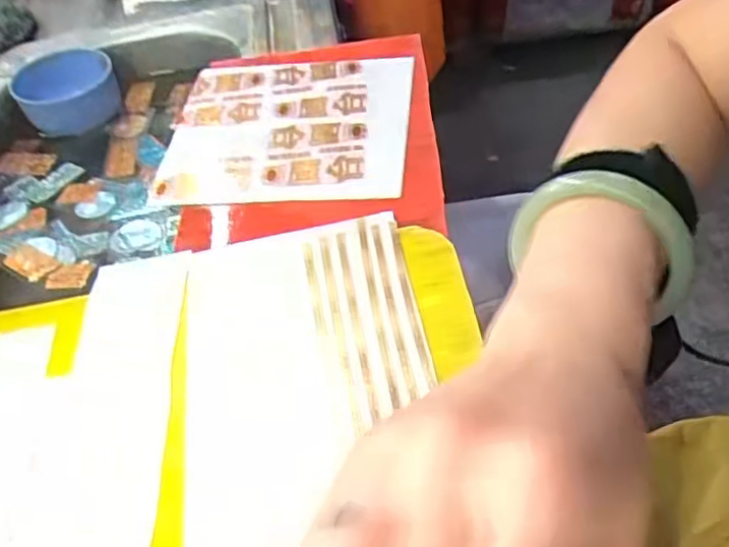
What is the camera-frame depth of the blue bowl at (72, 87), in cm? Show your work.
Edge pixels: (9, 91), (120, 91)
Physical size across the line of sight ≈ 12.7 cm
Size in pixels = 120 - 9 = 111 px
Focal length ≈ 640 px
Depth = focal length * physical size / size in pixels = 640 * 12.7 / 111 = 73.2 cm
